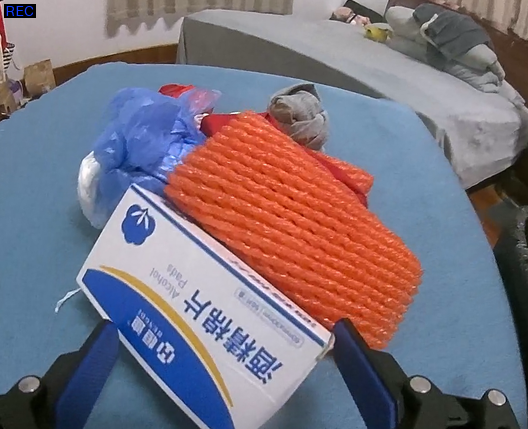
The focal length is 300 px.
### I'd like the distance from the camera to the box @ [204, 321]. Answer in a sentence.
Relative to the camera, the box @ [204, 321] sits at a depth of 3.7 inches.

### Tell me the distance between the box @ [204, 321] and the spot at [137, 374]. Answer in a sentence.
The spot at [137, 374] lies at a distance from the box @ [204, 321] of about 2.1 inches.

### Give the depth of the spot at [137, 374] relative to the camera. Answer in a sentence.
The distance between the lens and the spot at [137, 374] is 4.4 inches.

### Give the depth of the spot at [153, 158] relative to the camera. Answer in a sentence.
The camera is separated from the spot at [153, 158] by 4.9 inches.

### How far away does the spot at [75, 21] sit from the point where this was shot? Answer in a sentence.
The spot at [75, 21] lies at roughly 61.7 inches from the camera.

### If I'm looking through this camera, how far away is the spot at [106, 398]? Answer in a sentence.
The spot at [106, 398] has a depth from the camera of 4.0 inches.

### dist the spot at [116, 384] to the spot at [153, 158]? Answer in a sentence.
The real-world distance between the spot at [116, 384] and the spot at [153, 158] is approximately 4.0 inches.

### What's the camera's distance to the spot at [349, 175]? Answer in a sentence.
Looking through the camera, the spot at [349, 175] is about 7.4 inches away.

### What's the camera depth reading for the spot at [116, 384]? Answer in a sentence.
The spot at [116, 384] sits 4.2 inches from the camera.

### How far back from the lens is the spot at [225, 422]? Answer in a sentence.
From where the picture was taken, the spot at [225, 422] is about 3.2 inches away.

